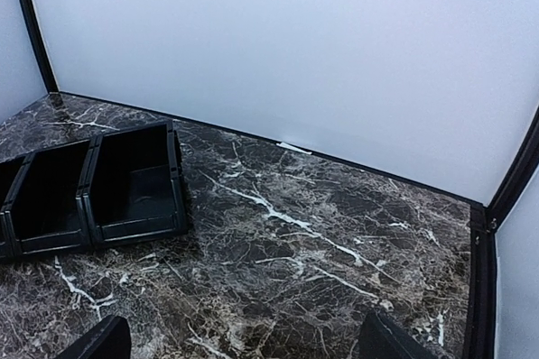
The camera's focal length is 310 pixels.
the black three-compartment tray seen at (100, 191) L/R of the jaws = left
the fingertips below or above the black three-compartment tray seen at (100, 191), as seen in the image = below
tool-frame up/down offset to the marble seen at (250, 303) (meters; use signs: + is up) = -0.17
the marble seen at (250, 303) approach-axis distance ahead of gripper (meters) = 0.16
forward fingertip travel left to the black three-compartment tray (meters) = 0.28
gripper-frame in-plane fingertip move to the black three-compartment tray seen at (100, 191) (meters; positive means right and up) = [-0.19, -0.09]
